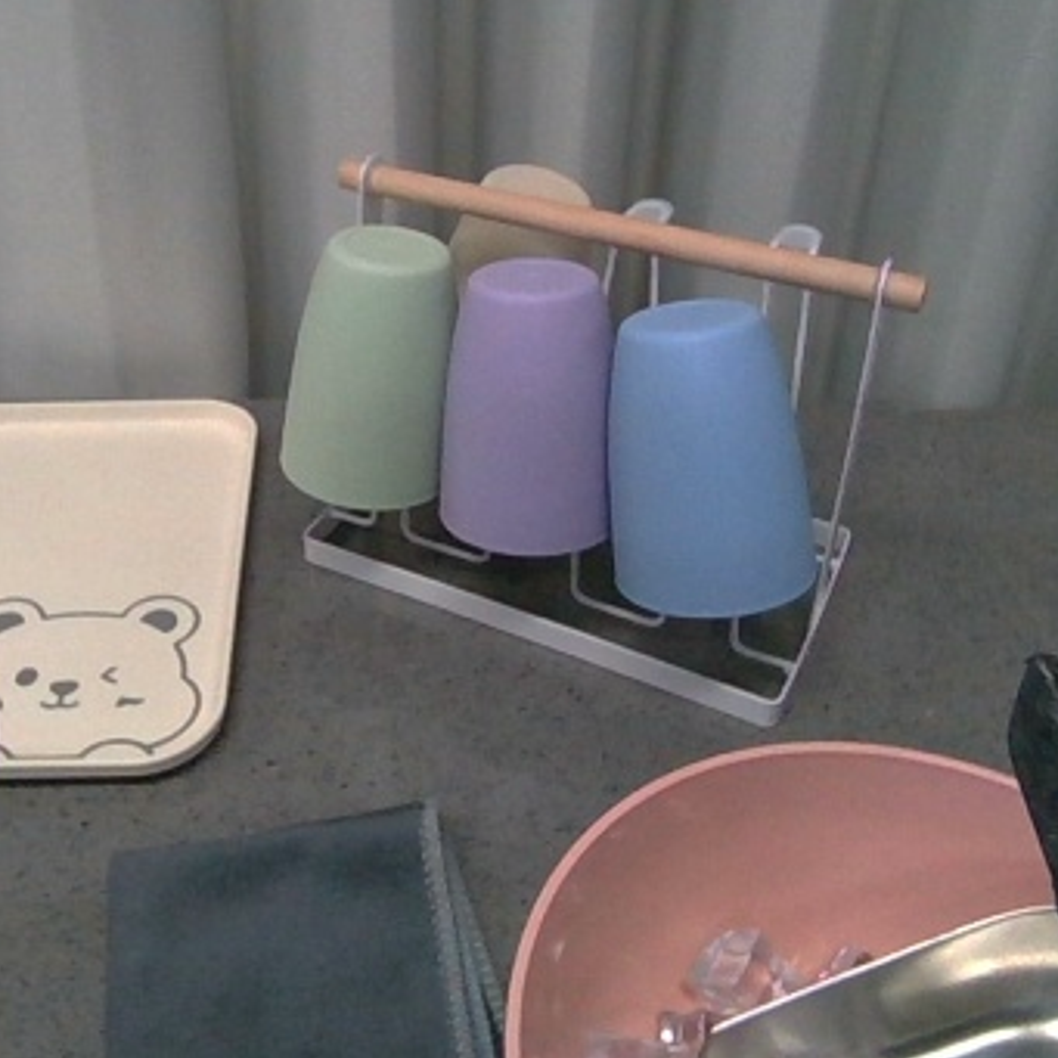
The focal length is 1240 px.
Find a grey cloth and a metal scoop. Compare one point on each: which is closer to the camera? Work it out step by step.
Grey cloth: at (305, 991), depth ≈ 39.3 cm
Metal scoop: at (954, 1031), depth ≈ 31.3 cm
Depths: 31.3 < 39.3
Closer to the camera: metal scoop
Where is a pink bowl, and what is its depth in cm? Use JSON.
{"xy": [873, 845], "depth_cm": 36.6}
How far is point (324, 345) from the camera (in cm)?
52.7
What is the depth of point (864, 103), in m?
0.680
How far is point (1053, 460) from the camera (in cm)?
67.7
